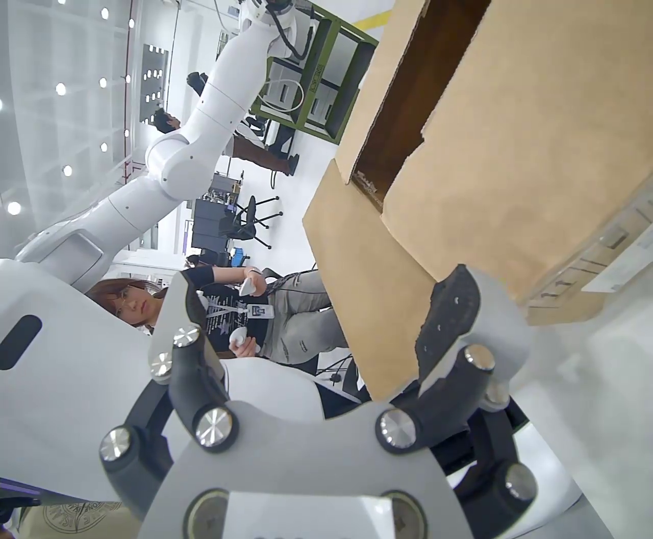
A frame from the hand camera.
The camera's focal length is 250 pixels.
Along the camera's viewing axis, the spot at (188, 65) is 490 centimetres out.
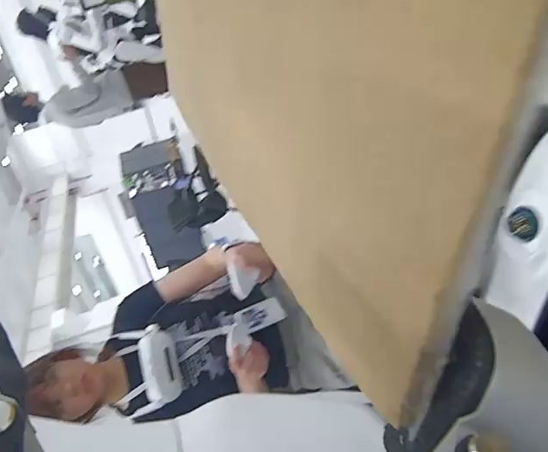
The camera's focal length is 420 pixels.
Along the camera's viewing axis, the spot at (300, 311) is 94 centimetres out.
